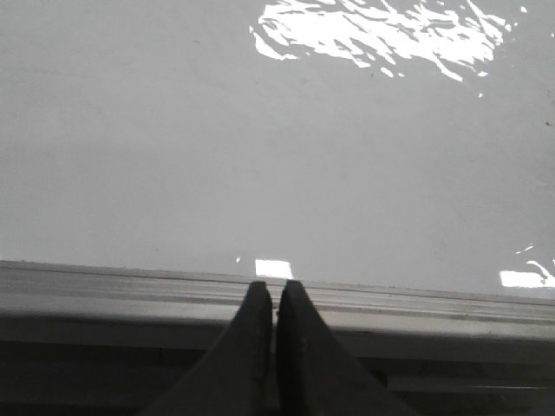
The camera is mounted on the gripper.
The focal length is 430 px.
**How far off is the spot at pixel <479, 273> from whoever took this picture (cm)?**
20.3 cm

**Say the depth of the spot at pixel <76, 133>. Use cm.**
18.1 cm

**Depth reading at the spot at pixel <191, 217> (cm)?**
18.3 cm

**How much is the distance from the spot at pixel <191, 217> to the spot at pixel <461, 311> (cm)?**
12.8 cm

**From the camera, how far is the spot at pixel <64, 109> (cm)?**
18.8 cm

